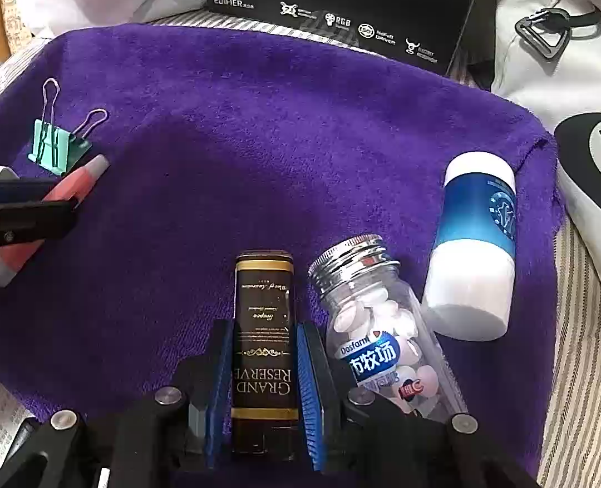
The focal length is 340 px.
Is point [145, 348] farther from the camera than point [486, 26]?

no

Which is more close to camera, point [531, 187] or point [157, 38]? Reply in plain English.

It looks like point [531, 187] is nearer.

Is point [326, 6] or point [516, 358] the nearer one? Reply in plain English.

It's point [516, 358].

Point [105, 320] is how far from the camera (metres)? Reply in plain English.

About 0.123 m from the camera.

